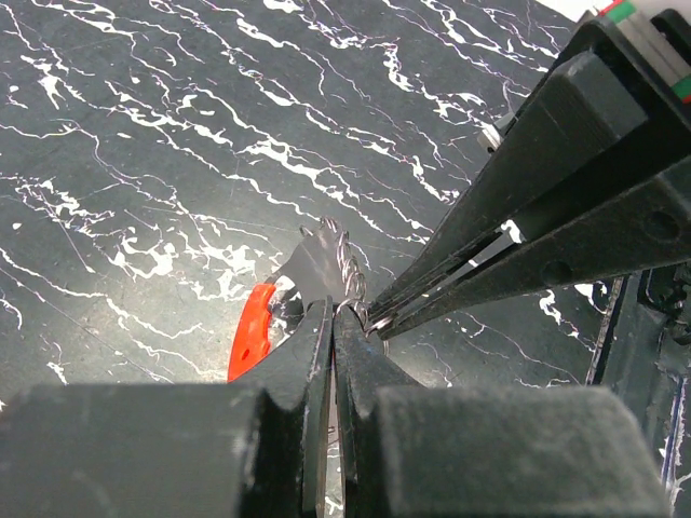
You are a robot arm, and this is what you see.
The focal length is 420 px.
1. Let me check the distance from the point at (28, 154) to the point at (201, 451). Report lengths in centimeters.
~37.0 centimeters
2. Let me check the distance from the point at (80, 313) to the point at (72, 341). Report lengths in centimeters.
~1.9 centimeters
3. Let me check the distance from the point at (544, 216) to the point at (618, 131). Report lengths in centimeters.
~4.0 centimeters
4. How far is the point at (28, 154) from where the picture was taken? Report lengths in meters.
That's 0.312 meters.
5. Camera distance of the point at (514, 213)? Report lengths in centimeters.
The camera is 12.7 centimeters from the point at (514, 213).
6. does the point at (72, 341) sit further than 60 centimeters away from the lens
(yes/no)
no
